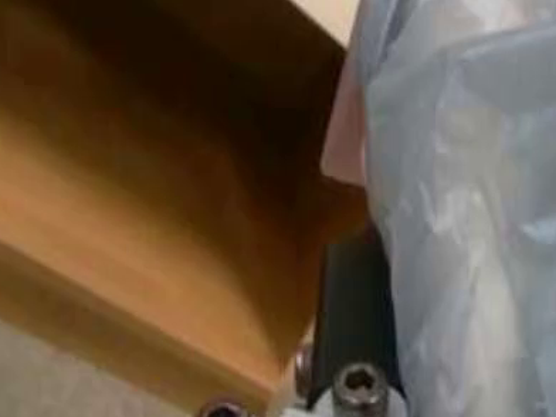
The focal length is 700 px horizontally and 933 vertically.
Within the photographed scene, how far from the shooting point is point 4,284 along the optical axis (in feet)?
1.565

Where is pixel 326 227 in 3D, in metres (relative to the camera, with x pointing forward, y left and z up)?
(0.608, -0.045, -0.013)

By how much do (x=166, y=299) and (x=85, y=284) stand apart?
6.0 cm

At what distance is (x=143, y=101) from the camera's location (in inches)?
23.87

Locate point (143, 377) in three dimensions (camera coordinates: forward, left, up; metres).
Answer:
(0.532, 0.097, -0.094)

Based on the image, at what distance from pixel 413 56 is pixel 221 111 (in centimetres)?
56.7

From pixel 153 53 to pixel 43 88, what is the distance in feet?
0.444

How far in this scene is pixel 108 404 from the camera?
0.516 meters

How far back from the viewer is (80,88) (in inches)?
22.24

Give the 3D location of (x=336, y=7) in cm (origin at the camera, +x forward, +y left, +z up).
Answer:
(36.5, -3.2, 7.9)

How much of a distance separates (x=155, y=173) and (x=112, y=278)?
0.097m

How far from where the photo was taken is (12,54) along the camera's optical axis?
538 mm

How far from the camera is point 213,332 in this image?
20.53 inches

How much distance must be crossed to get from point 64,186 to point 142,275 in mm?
70

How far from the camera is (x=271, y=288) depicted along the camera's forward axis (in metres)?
0.587

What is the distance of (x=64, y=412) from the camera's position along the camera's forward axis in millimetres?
493

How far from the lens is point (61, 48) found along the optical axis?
576 mm
